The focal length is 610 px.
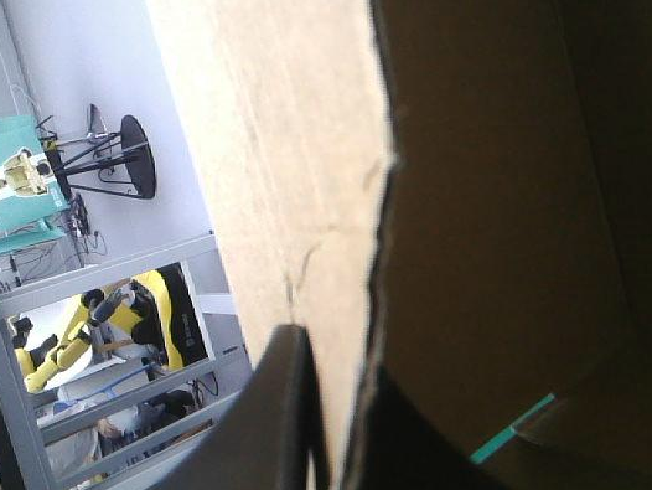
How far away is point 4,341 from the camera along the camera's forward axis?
1586 mm

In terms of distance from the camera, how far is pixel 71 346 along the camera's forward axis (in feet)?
10.429

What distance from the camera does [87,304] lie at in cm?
326.0

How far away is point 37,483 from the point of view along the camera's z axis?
62.38 inches

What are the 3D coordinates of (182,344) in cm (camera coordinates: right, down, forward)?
(-75.8, 52.4, 328.2)

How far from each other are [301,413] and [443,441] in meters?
0.020

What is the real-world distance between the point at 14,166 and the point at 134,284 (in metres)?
0.860

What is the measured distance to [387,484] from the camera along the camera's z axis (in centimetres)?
6.8

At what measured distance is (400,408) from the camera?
0.086 meters

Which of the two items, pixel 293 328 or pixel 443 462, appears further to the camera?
pixel 293 328

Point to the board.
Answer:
[284, 123]

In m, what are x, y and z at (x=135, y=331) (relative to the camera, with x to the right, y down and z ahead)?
(-1.020, 0.463, 3.317)

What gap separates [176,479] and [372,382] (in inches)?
1.29

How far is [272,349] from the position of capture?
0.339 ft

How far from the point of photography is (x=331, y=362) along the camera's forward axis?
9.8 cm
